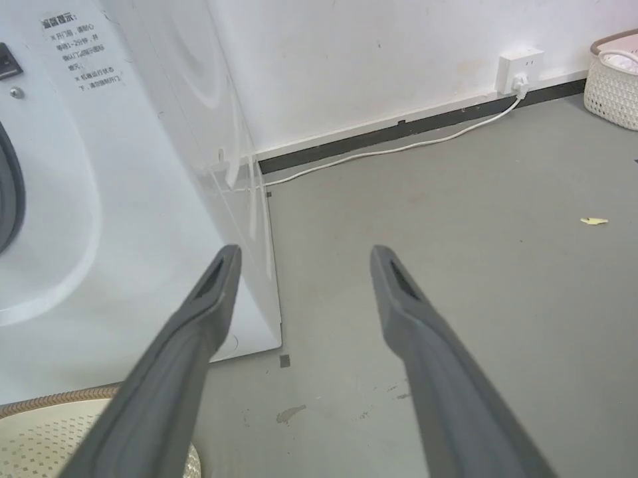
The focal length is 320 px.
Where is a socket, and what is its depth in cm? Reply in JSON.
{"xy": [520, 62], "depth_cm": 75.7}
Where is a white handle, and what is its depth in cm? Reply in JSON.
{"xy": [633, 57], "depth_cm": 62.4}
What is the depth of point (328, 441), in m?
0.44
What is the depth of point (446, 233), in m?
0.64
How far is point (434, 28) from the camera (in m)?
0.71
